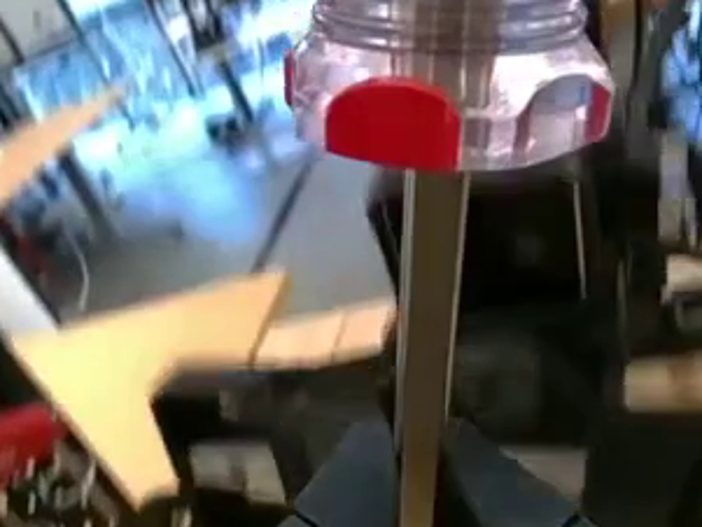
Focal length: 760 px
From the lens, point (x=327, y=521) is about 7.2 cm away.
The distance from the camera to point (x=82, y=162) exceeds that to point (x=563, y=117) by 424.5 cm.
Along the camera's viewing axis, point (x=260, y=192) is 383.5 cm out.
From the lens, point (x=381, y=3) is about 8.0 cm away.
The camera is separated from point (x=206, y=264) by 331.5 cm.
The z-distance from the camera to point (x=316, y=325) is 84.8 cm.
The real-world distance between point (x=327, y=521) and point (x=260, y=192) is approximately 381.0 cm.
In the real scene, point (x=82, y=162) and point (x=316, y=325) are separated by 383.8 cm, point to point.
